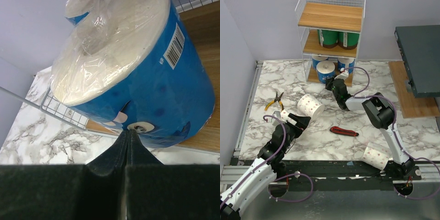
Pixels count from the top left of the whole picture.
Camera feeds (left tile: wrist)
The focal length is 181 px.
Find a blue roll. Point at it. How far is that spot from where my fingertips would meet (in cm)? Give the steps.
Where the fingertips would meet: pixel (129, 134), depth ≈ 14.9 cm
Blue roll: pixel (163, 78), depth ≈ 10.5 cm
Forward = object depth − fingertip depth = 10.5 − 14.9 = -4.4 cm
Right of the fingertips ≈ 2.1 cm
Down from the fingertips ≈ -3.9 cm
Straight-line distance = √(forward² + right² + down²) = √((-4.4)² + 2.1² + (-3.9)²) = 6.2 cm
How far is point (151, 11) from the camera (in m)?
0.101
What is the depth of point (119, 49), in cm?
10.2
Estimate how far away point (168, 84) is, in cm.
10.9
